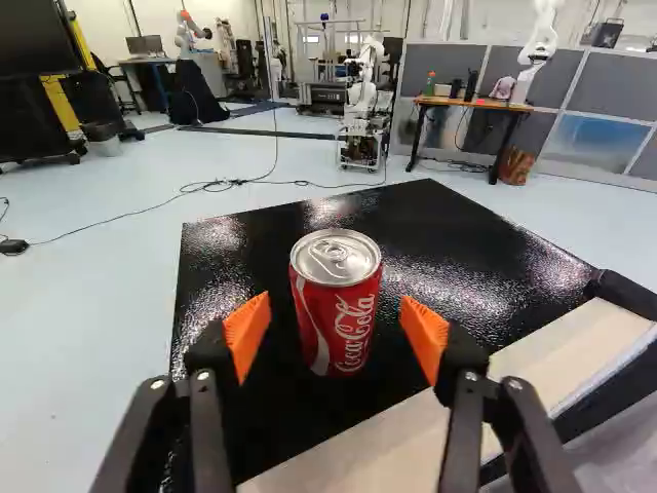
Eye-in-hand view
Is pixel [493, 406] or the desk located at [466, 104] the nearer one?

Pixel [493, 406], I think.

Please determine how far apart pixel [564, 117] and the desk located at [466, 104] are. I need it in m.

It's about 1.18m.

Work out how far pixel [104, 121] is from the camera's viewpoint. I need it in m.

3.19m.

How much distance separates the camera from pixel [589, 215]? I need it in m.

2.13m, roughly.

